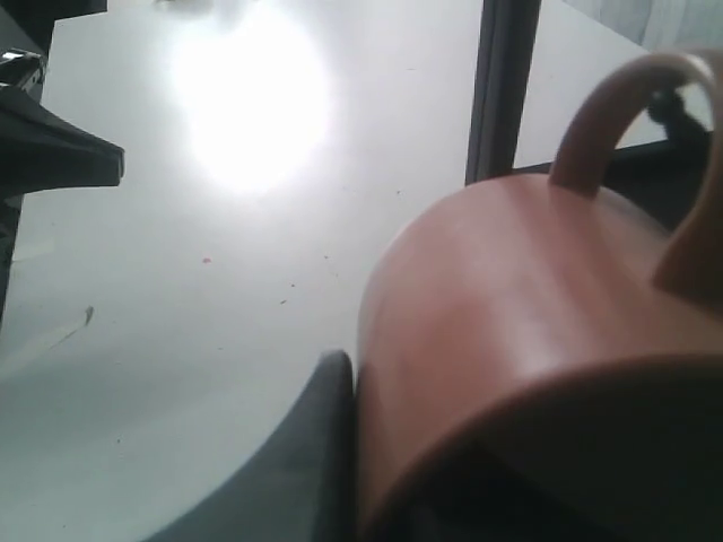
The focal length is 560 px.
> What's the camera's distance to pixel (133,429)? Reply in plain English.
It's 34.7 cm away.
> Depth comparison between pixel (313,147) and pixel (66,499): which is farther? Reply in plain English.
Pixel (313,147) is the farther one.
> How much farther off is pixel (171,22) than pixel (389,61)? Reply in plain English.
Close to 10.9 cm.
